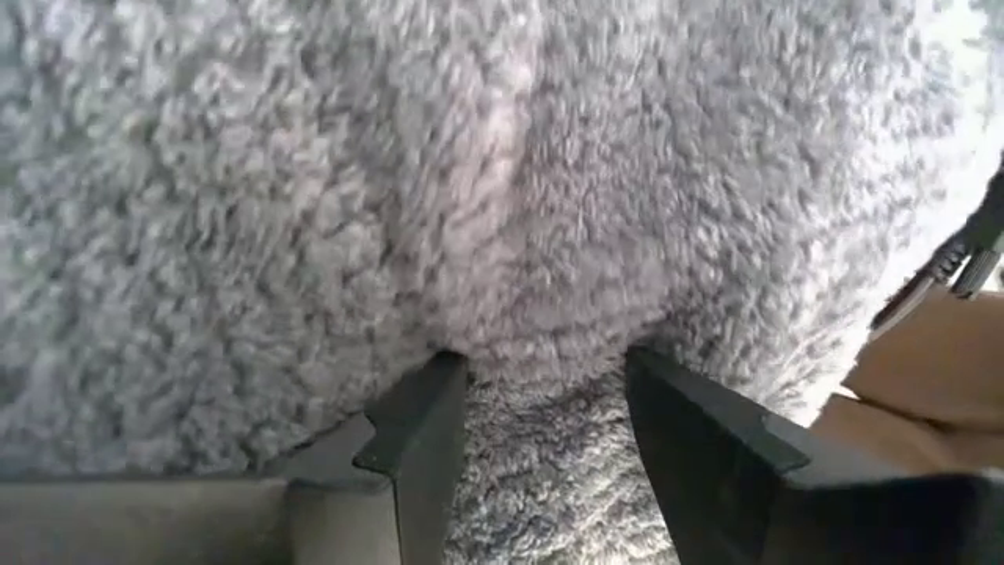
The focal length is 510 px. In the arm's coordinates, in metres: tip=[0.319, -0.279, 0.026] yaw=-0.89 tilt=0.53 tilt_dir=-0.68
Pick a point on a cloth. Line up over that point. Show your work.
Cloth: at (527, 148)
Going straight down, the gripper lands at: (553, 376)
Error right in the picture ≈ -0.005 m
Error up in the picture ≈ 0.048 m
Picture right, in the arm's axes = (cos(yaw), sin(yaw)) = (cos(-0.89), sin(-0.89)) = (0.629, -0.777)
Picture up, in the arm's axes = (-sin(yaw), cos(yaw)) = (0.777, 0.629)
Move = error right · picture right + error up · picture up = -0.005 · (0.629, -0.777) + 0.048 · (0.777, 0.629) = (0.034, 0.034) m
Target = tip + move = (0.319, -0.279) + (0.034, 0.034) = (0.353, -0.245) m
Length of the move = √(0.034² + 0.034²) = 0.048 m
Lined up before moving (within 0.02 m)? 0.048 ≥ 0.02, so no
